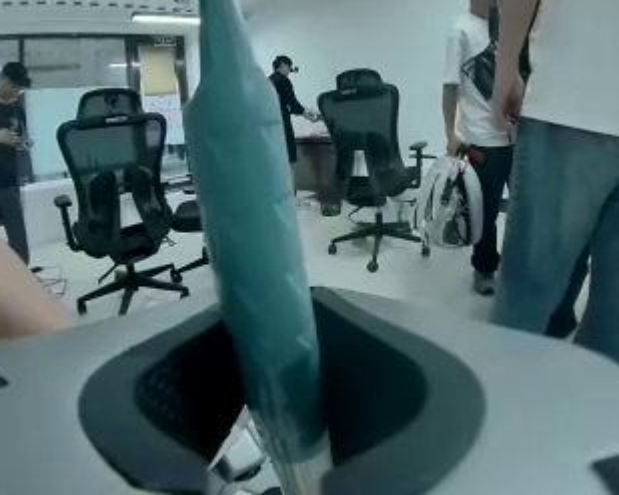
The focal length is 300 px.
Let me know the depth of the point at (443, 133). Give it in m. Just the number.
2.40
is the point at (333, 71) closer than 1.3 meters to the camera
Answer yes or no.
No.
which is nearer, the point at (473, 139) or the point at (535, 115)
point at (535, 115)
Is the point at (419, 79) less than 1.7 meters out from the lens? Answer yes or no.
No.
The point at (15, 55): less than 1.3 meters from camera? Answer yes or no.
No.
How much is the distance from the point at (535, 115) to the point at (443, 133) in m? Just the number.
2.17
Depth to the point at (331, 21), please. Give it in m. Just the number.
2.68
